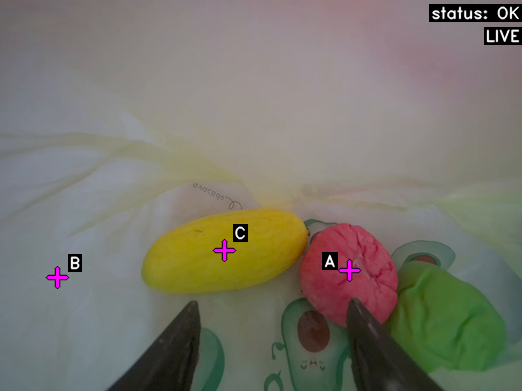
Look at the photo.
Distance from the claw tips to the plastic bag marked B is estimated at 0.186 m.
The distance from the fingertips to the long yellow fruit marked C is 0.072 m.
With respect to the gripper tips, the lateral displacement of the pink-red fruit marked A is 0.057 m right.
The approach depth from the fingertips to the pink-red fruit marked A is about 0.053 m.
